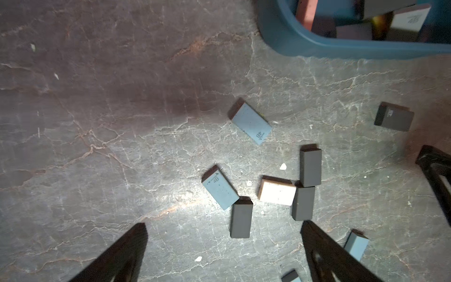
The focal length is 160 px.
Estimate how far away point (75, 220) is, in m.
0.182
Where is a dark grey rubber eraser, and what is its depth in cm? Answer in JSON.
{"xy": [243, 206], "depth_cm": 19.6}
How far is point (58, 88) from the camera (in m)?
0.160
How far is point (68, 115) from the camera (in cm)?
16.4
